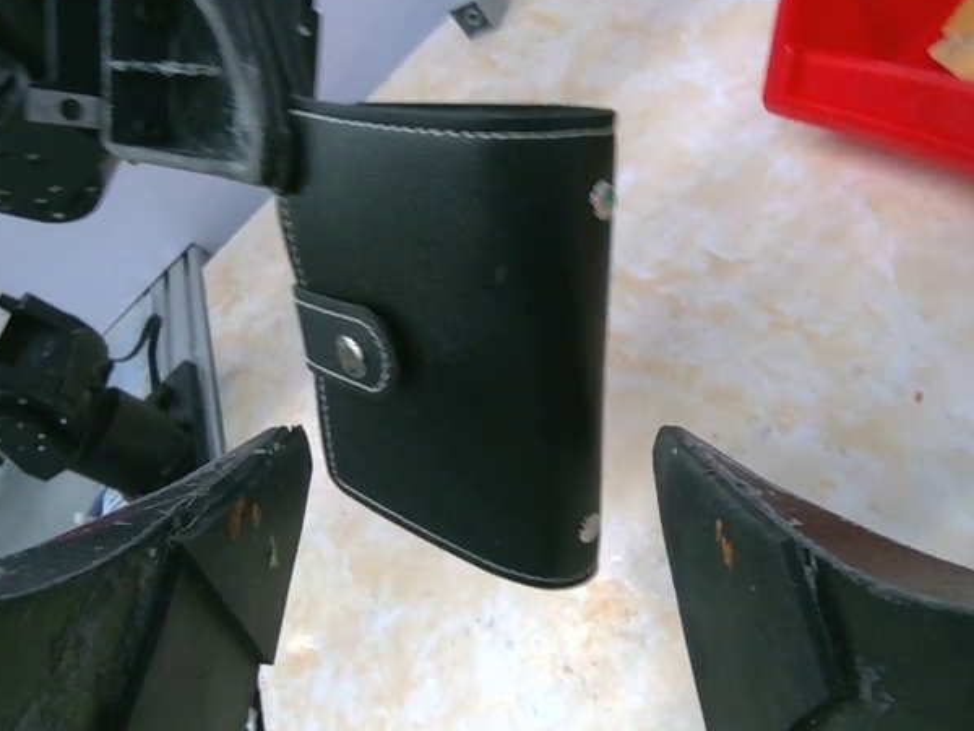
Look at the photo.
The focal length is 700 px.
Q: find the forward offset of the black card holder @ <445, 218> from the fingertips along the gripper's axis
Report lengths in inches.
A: 0.9 in
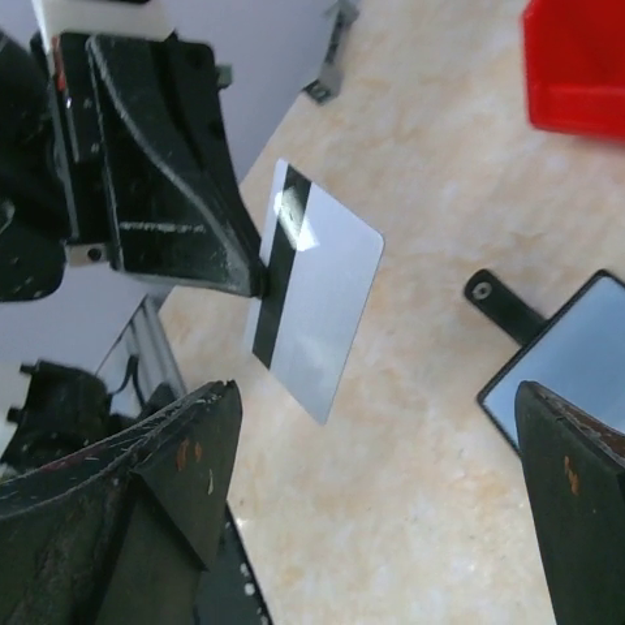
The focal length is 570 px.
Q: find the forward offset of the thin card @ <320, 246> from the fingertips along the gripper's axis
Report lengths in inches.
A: 2.3 in
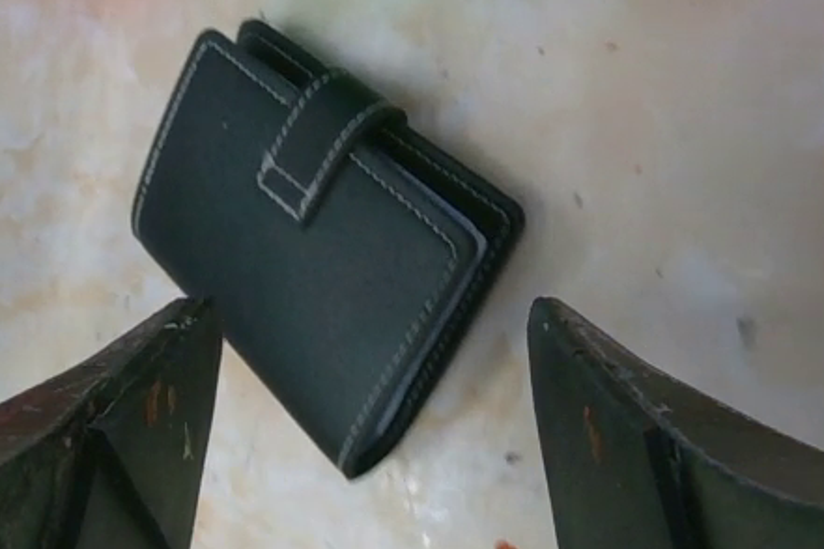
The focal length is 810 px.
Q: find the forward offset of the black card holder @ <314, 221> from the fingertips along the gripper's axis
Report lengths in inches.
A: 1.7 in
